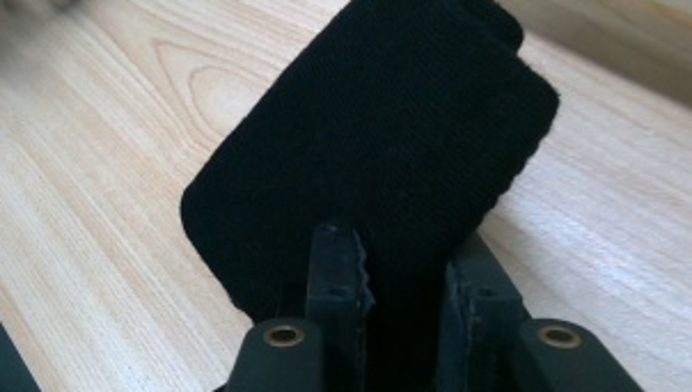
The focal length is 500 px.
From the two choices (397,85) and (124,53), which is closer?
(397,85)

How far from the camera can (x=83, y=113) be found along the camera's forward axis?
8.55 inches

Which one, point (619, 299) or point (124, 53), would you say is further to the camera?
point (124, 53)

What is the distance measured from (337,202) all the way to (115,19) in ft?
0.61

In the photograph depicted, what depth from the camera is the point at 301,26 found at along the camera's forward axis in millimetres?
190

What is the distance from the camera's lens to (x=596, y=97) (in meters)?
0.14

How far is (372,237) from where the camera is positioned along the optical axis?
9.4 centimetres

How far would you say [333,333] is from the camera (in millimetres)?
75

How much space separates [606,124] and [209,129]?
0.437ft

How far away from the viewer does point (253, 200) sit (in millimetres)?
108

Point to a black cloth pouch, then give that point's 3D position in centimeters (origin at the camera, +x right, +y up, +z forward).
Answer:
(379, 166), at (0.6, 0.5, 9.4)

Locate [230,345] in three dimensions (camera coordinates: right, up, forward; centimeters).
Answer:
(-3.7, -4.7, 15.6)

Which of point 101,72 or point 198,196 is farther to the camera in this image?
point 101,72

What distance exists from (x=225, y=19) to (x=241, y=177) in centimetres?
12.0

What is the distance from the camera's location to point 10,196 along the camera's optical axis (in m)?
0.22

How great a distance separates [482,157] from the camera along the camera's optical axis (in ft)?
0.29

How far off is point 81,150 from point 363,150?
163 mm

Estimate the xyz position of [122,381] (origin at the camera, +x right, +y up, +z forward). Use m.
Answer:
(-0.076, -0.063, 0.165)
